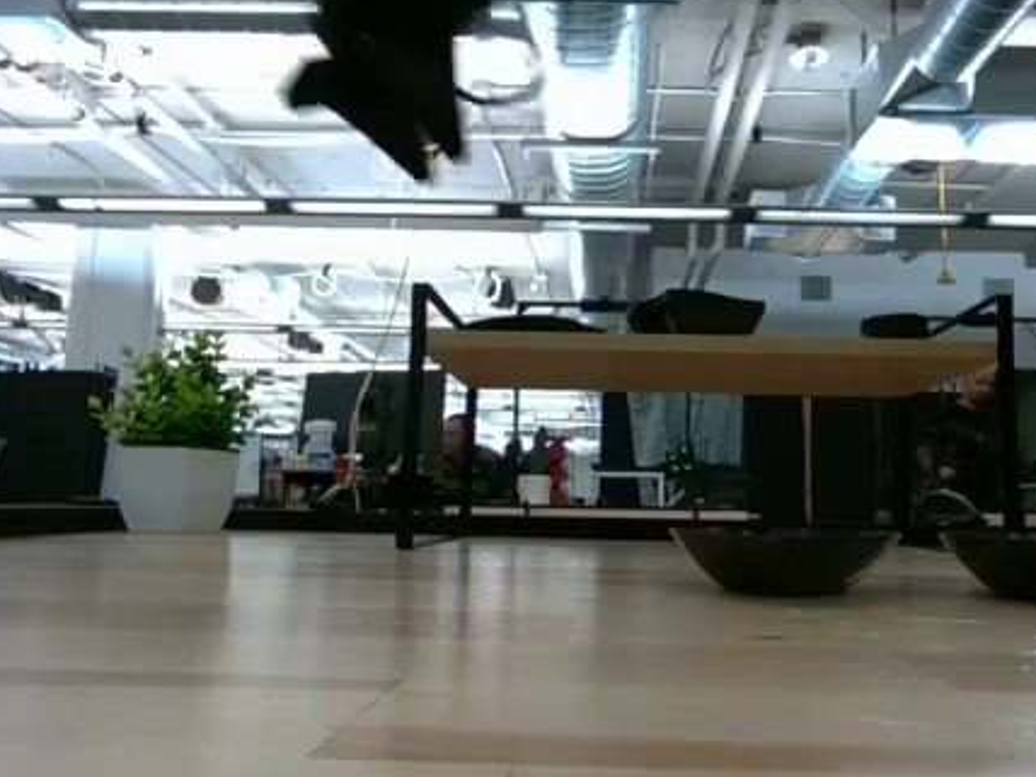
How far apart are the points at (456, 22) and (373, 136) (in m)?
0.08
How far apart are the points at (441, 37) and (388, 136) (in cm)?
6.7
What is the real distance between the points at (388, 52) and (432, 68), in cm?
2.8
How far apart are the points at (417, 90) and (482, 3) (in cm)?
10.2
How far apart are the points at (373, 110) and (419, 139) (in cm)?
3.0
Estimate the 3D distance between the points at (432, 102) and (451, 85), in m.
0.02
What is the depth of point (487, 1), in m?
0.47
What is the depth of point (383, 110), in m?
0.46
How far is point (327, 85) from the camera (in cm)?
46.5
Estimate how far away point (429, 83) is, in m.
0.42
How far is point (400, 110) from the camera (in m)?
0.47
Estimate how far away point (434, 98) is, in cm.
42.3
